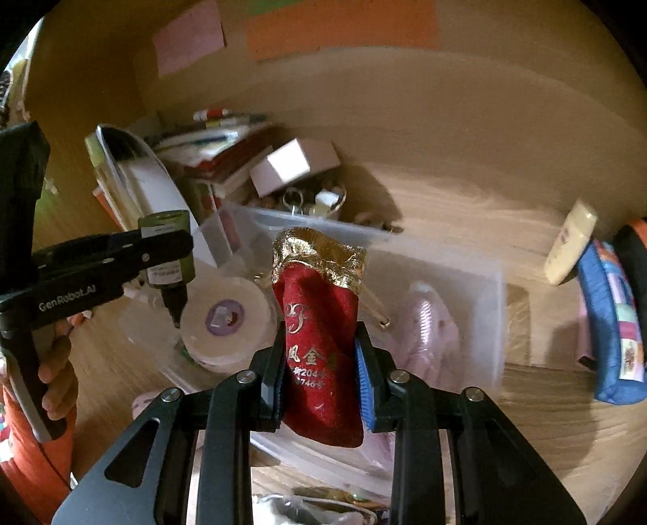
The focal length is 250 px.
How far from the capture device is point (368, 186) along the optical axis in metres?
0.28

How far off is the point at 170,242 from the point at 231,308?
0.06 metres

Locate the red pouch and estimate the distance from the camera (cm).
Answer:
[319,335], 9.2 cm

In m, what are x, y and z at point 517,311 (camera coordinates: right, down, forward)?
(0.195, 0.042, 0.187)

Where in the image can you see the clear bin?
[495,306]

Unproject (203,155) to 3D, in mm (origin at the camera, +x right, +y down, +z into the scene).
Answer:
(-108, -105, 196)

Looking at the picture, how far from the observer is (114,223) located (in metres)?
0.31

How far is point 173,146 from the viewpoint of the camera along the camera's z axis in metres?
0.23

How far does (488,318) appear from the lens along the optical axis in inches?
5.34

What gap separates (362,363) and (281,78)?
0.931ft

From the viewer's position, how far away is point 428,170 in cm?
23.4

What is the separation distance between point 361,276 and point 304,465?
9.2 cm

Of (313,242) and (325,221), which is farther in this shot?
(325,221)

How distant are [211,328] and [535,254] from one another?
1.157 ft

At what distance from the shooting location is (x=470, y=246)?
0.860ft

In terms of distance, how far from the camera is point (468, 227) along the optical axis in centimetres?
25.7

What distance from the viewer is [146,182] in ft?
0.78

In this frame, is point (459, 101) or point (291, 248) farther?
point (459, 101)

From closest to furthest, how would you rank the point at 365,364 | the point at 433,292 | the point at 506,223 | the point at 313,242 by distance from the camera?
the point at 365,364 < the point at 313,242 < the point at 433,292 < the point at 506,223
